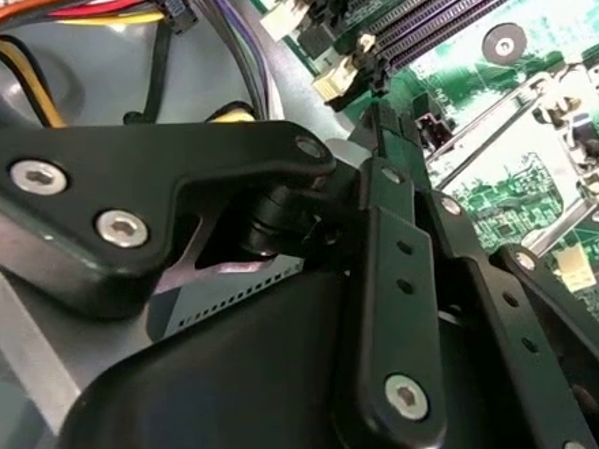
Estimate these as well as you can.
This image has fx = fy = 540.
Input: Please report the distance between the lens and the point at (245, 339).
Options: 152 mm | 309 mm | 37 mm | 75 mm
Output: 75 mm
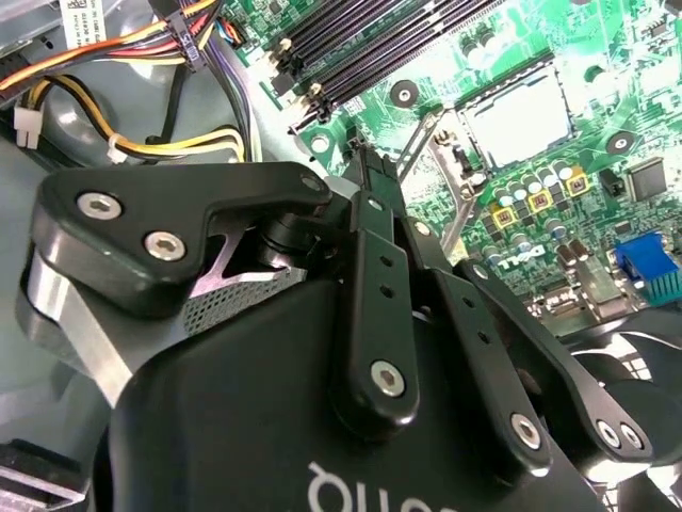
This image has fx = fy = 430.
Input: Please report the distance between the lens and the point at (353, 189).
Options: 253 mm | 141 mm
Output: 141 mm
